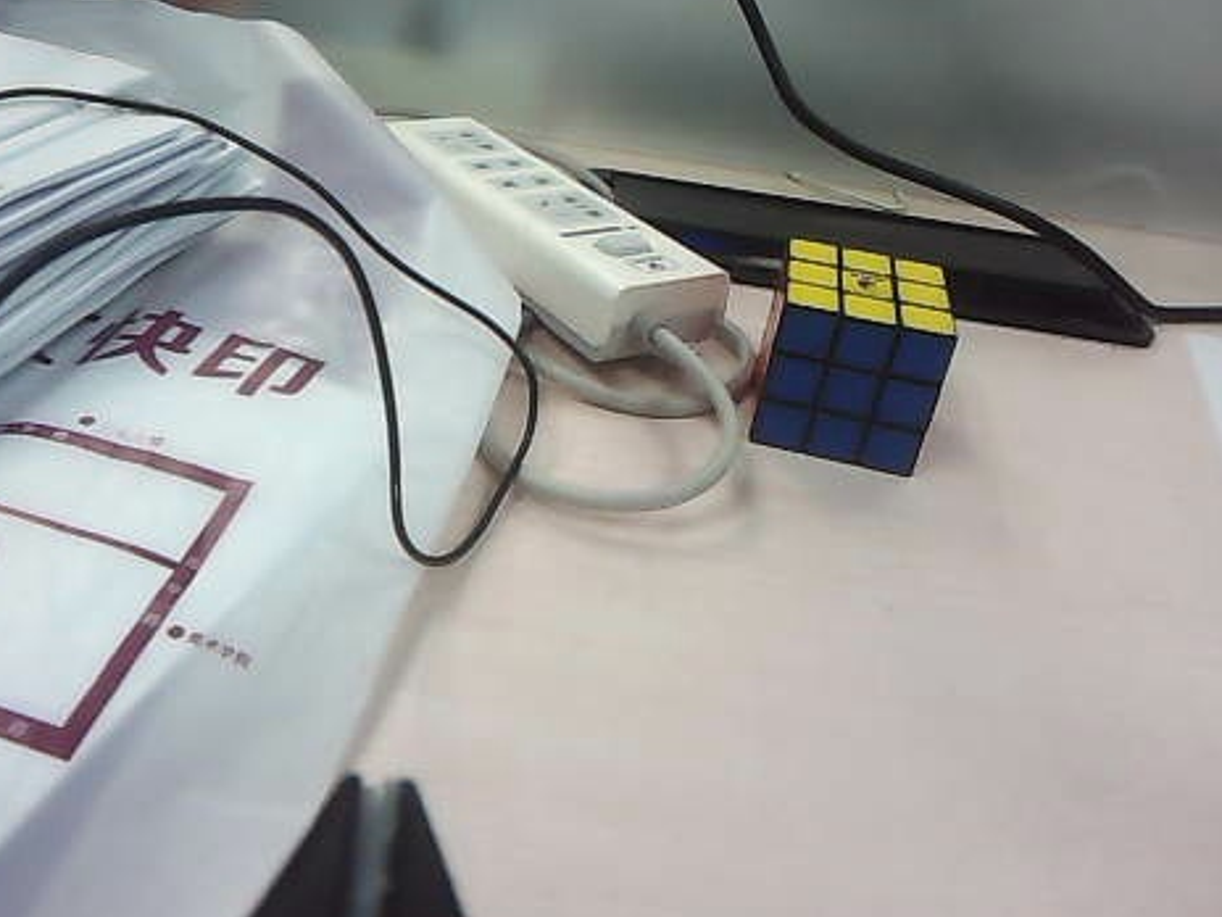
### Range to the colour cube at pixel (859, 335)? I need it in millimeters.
402 millimeters.

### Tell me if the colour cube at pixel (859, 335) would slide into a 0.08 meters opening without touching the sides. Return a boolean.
True

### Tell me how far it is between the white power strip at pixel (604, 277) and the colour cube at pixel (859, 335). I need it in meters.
roughly 0.091 meters

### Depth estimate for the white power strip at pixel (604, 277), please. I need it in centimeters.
Roughly 43.5 centimeters from the viewpoint.

